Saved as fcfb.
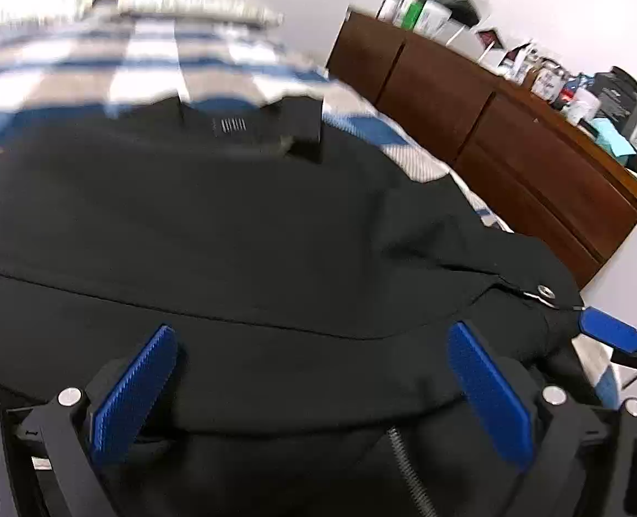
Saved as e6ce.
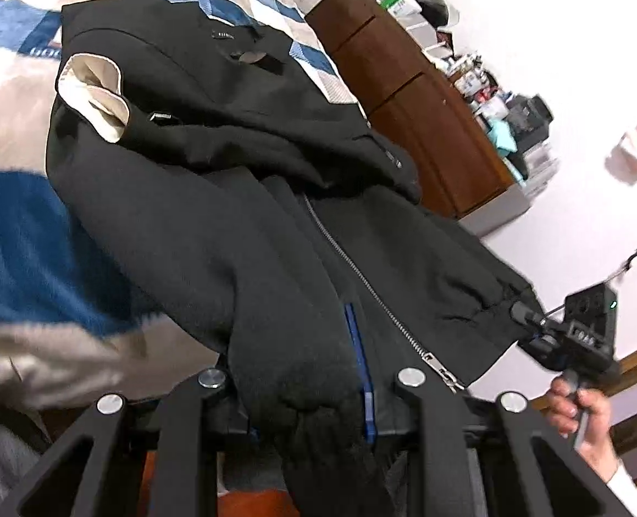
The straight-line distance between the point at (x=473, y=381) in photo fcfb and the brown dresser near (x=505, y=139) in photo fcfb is 837 mm.
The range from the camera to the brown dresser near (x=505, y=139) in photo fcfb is 728 mm.
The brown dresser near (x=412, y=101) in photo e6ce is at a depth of 1012 mm.
